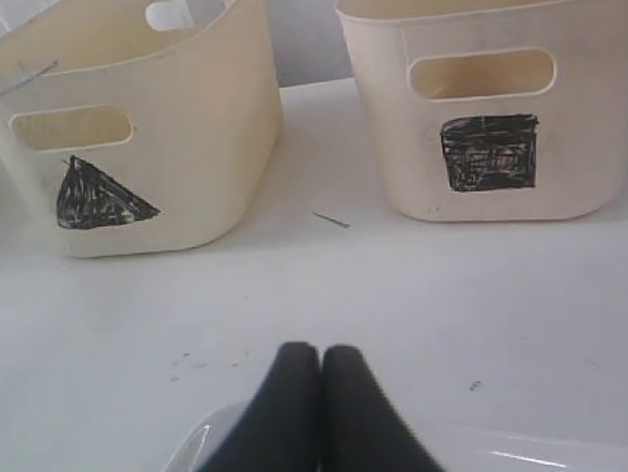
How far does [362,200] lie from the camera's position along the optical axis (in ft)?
1.876

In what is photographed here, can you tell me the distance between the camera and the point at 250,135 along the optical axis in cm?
58.3

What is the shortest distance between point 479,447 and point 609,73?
0.223 m

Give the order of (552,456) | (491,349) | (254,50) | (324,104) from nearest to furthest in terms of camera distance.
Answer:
(552,456), (491,349), (254,50), (324,104)

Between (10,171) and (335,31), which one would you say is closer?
(10,171)

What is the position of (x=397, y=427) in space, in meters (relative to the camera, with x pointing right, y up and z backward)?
(0.010, -0.023, -0.089)

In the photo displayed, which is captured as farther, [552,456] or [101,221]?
[101,221]

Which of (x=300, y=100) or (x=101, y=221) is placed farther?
(x=300, y=100)

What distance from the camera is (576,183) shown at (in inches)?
18.38

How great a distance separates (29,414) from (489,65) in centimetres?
44.6

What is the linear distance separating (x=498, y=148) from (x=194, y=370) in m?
0.236

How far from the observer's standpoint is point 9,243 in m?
0.644

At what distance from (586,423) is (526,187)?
0.562 feet

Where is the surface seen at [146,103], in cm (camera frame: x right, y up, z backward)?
(-10.8, 8.6, -46.3)

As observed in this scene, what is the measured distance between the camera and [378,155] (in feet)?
1.668

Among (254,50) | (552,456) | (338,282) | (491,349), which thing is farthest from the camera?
(254,50)

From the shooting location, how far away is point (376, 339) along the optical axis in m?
0.434

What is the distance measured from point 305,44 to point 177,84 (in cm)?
36.4

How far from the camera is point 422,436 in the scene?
0.368 metres

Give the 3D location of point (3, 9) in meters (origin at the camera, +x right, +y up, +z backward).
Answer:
(-0.352, 0.257, -0.815)

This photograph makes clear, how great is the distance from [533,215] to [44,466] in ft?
1.119

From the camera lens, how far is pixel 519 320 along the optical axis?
42.2 centimetres

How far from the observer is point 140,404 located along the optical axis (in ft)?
1.423
